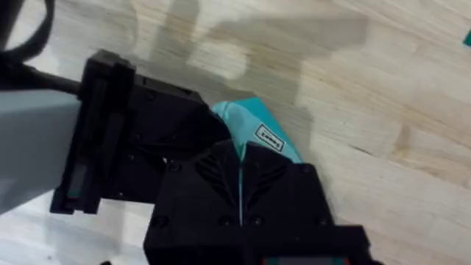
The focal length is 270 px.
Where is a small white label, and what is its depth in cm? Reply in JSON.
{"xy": [263, 133], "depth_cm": 25.4}
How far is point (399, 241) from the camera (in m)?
0.343
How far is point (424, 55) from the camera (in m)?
0.291
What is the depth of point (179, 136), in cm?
19.1
